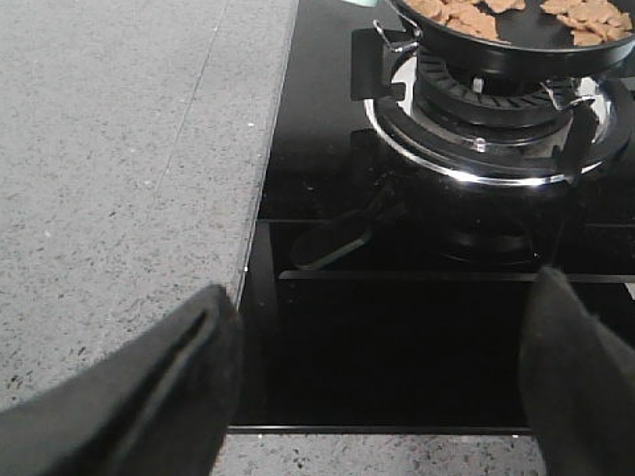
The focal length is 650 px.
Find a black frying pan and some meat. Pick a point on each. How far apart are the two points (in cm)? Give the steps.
Black frying pan: at (541, 53), depth ~ 33.8 cm
Meat: at (585, 11), depth ~ 41.0 cm
Offset across the image ~ 6.0 cm
Depth offset = 41.0 - 33.8 = 7.2 cm
Total distance = sqrt(offset across the image**2 + depth offset**2) = sqrt(6.0**2 + 7.2**2) = 9.4 cm
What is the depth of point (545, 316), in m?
0.112
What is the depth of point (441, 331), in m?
0.311
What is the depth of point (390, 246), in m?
0.352
